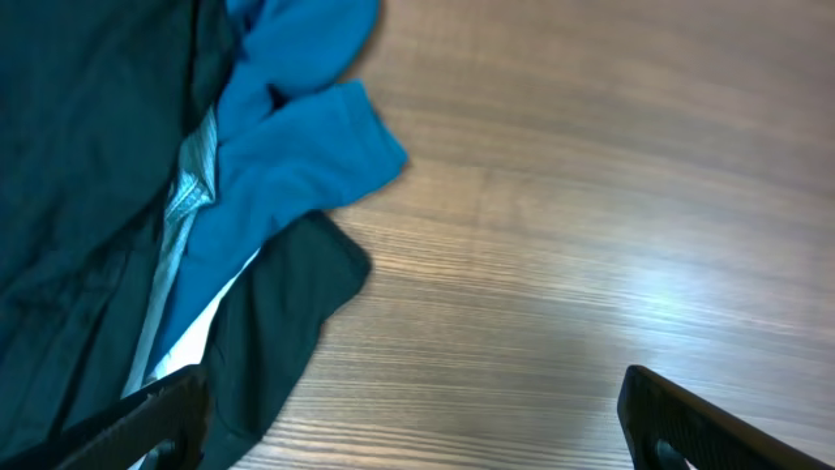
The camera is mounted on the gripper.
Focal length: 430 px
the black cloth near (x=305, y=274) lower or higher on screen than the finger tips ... higher
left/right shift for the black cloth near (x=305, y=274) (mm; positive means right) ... -83
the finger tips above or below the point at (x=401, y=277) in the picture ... below
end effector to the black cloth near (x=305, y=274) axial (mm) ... 197
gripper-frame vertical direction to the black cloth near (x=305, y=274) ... down
